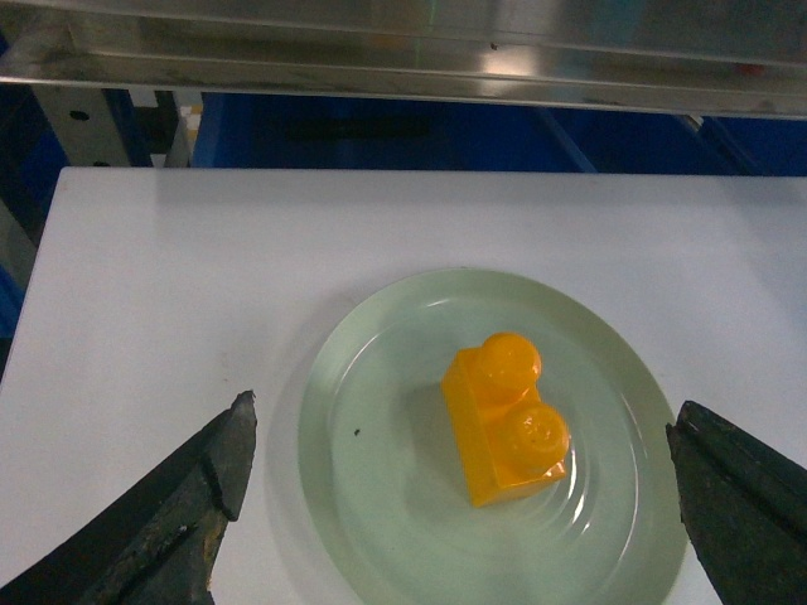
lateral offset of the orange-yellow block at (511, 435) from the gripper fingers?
It's 2.8cm to the right.
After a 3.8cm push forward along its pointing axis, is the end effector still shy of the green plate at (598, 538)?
Yes
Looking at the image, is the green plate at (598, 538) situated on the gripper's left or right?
Confirmed: right.
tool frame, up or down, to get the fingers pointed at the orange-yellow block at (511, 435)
It's down in the gripper's frame.
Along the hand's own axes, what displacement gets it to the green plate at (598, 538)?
Move 7.3cm to the right, 13.4cm down and 6.9cm forward.
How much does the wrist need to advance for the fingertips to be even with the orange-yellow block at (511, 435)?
Still 7.0cm.
